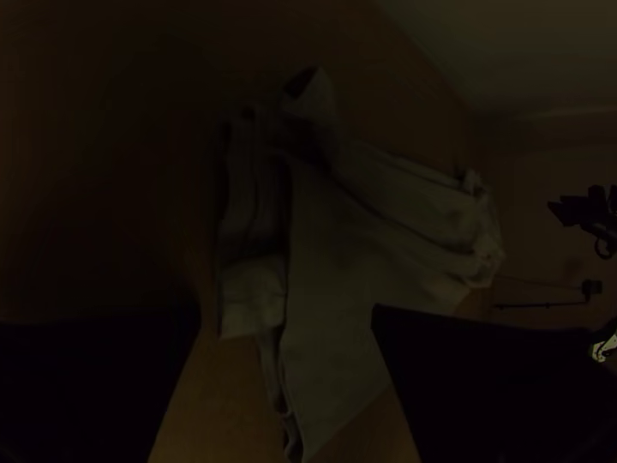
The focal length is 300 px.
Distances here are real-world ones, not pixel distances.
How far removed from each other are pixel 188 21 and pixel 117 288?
13.2 cm

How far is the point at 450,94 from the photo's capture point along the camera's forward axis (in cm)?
56.9

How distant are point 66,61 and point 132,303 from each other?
102 mm

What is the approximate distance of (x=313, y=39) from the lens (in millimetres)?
190

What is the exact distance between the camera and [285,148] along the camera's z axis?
0.157m

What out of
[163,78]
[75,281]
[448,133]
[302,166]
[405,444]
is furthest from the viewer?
[448,133]

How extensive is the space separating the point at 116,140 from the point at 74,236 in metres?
0.040

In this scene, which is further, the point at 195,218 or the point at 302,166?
the point at 302,166

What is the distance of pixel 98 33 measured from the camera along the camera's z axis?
8.1 cm

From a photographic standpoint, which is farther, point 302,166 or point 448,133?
point 448,133

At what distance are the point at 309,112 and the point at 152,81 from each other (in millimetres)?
97

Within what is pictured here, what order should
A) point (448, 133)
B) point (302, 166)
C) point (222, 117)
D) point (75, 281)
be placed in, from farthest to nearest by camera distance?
1. point (448, 133)
2. point (302, 166)
3. point (222, 117)
4. point (75, 281)

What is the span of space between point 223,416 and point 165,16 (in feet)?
0.646

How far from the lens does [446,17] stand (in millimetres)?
372

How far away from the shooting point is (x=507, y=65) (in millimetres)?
524

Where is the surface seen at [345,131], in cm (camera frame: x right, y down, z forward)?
(2.7, -7.1, 20.3)

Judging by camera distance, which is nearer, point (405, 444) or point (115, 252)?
point (115, 252)

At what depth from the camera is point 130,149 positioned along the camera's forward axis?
0.318 ft

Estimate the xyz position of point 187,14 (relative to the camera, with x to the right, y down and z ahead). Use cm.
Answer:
(-6.0, -11.4, 11.3)

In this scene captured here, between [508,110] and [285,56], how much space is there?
102.5 cm

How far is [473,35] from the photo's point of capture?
420mm

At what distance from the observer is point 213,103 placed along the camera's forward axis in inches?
4.98

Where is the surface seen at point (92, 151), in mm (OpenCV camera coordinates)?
(-79, -30, 85)
